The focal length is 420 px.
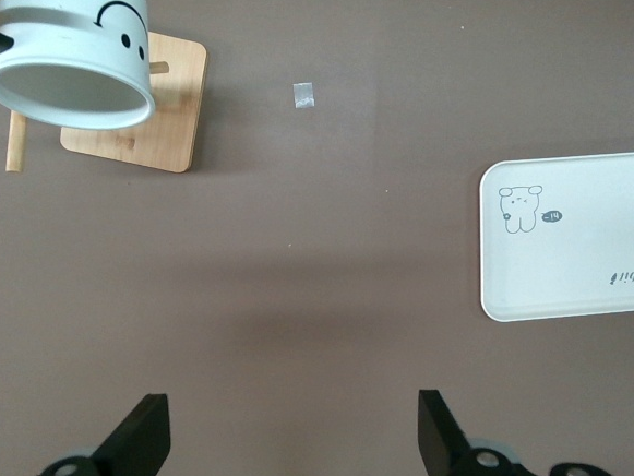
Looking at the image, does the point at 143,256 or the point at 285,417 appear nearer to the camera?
the point at 143,256

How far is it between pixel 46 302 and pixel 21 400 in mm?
147

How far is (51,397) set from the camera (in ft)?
1.92

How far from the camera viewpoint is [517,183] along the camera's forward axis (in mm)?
555

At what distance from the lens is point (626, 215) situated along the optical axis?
56.4 centimetres

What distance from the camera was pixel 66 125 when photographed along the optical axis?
31.6 centimetres

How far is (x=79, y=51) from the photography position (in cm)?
24.4

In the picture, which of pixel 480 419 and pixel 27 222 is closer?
pixel 27 222

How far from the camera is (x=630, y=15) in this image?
20.81 inches

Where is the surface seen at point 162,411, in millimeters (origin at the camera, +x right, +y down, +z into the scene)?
(-53, 59, 144)

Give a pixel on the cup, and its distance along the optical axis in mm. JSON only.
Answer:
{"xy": [74, 40], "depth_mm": 244}

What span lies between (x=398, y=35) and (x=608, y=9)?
268 mm

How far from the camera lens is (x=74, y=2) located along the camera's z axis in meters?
0.25

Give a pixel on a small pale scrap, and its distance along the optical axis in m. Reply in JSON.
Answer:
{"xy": [306, 96], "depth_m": 0.536}

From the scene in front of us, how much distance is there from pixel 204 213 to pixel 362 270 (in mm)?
222

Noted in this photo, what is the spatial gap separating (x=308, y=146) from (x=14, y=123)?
319mm

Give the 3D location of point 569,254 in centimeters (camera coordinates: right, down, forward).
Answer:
(34.6, 2.3, 57.1)

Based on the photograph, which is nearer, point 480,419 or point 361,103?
point 361,103

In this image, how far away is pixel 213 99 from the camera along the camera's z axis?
534 millimetres
